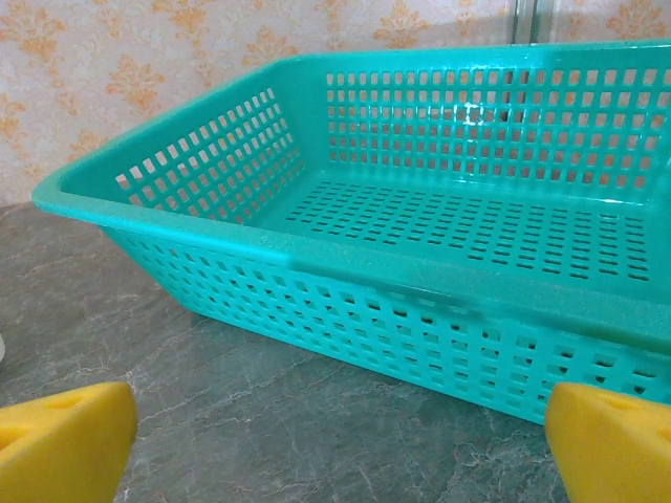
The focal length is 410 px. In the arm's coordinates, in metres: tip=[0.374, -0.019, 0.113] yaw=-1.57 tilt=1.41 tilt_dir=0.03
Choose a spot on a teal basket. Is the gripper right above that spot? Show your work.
Teal basket: pixel (441, 220)
Spot straight below the gripper: below the picture
Gap right in the picture: about 0.062 m
Gap up in the picture: about 0.209 m
Picture right, in the arm's axes = (cos(yaw), sin(yaw)) = (cos(-1.57), sin(-1.57)) = (0.001, -1.000)
Picture up, in the arm's axes = (-sin(yaw), cos(yaw)) = (1.000, 0.001)
Move = gap right * picture right + gap up * picture up = 0.062 * (0.001, -1.000) + 0.209 * (1.000, 0.001) = (0.209, -0.062) m
Target = tip + move = (0.374, -0.019) + (0.209, -0.062) = (0.583, -0.081) m
Length of the move = sqrt(0.209^2 + (-0.062)^2) = 0.218 m
Lined up (within 0.02 m)? 0.218 >= 0.02, so no
